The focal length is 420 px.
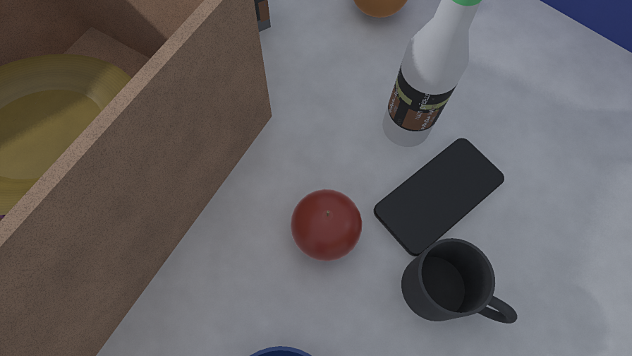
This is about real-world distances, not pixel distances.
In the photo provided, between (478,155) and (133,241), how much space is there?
39.2 centimetres

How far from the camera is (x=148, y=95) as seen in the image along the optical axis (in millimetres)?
291

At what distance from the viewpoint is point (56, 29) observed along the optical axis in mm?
529

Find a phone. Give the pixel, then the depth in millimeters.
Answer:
(438, 196), 482 millimeters

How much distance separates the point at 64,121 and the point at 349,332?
14.09 inches

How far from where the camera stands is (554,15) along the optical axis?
599 millimetres

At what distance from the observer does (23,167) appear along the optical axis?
381mm

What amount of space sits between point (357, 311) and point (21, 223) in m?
0.31

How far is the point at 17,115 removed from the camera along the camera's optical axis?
1.356 ft

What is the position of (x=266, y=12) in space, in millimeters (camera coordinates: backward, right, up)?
(-554, -65, 220)

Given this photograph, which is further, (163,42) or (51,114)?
(163,42)

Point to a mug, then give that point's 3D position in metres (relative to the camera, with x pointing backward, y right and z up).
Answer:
(453,284), at (-0.449, 0.148, -0.114)

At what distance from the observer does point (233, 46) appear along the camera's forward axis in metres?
0.36

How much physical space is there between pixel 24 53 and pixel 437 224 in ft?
1.75

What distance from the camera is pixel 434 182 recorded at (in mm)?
489

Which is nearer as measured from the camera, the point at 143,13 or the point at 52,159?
the point at 52,159

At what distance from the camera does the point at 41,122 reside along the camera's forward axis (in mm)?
410

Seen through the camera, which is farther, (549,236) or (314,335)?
(549,236)

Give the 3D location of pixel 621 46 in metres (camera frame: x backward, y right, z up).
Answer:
(-0.580, 0.425, 0.182)
